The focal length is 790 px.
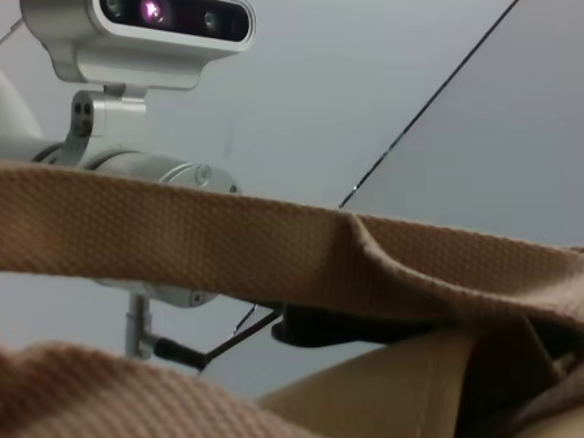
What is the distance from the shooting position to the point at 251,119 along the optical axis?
0.923 m

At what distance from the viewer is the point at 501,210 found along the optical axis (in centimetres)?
85.6

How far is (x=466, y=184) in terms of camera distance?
913mm

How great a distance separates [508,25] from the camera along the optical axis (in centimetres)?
105.5

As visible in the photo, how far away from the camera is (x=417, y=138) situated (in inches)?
39.90

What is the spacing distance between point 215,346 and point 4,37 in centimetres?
43.3

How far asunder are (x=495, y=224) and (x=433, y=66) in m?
0.273

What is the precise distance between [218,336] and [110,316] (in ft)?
0.456

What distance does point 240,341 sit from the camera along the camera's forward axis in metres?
0.973

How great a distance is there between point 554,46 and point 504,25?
104 millimetres

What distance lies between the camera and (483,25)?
1.050 meters

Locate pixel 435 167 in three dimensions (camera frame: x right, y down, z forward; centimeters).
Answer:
(17.4, -6.3, 96.1)

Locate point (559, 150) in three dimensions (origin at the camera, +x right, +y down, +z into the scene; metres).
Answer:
(0.291, -0.075, 0.862)

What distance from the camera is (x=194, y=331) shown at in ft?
3.161

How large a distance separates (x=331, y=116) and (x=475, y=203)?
21.0cm

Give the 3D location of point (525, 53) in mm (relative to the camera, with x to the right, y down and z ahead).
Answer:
(293, -208, 995)

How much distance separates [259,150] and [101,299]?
9.76 inches

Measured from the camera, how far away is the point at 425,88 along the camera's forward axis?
3.375 feet
